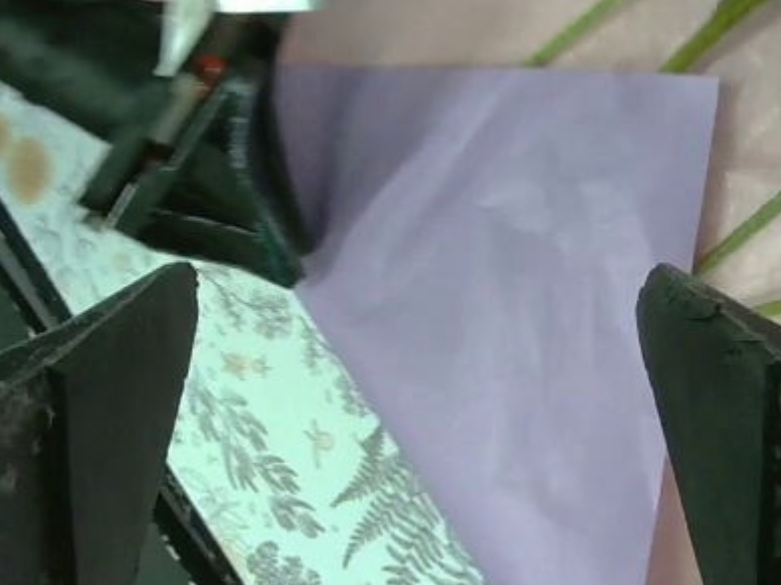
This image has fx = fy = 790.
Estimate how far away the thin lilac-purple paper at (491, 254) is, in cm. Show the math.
Actual size ~ 21.7 cm
Opposite edges: (481, 571), (498, 69)
Size in the image = sqrt((498 - 481)**2 + (571 - 69)**2) = 502 px
Depth = focal length * actual size / size in the image = 790 * 21.7 / 502 = 34.1 cm
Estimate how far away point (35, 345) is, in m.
0.10
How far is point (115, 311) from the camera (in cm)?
11.7
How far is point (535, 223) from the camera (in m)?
0.33
